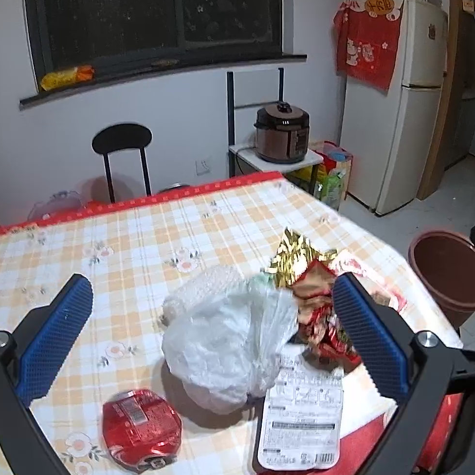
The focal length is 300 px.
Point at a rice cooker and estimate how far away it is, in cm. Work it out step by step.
Location: (283, 133)
Opposite edges: (255, 132), (309, 134)
Size in pixels = sqrt((309 - 255)^2 + (134 - 132)^2) = 54 px
Physical size: about 27.3 cm
Distance = focal length * physical size / size in pixels = 300 * 27.3 / 54 = 151.7 cm
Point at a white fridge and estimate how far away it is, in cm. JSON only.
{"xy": [398, 101], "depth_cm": 137.1}
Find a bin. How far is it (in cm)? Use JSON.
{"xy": [452, 271], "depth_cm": 59.6}
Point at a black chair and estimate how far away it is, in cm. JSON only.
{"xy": [122, 139], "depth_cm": 115.1}
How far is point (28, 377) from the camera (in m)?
0.058
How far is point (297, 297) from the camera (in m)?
0.365
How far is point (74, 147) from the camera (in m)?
1.336
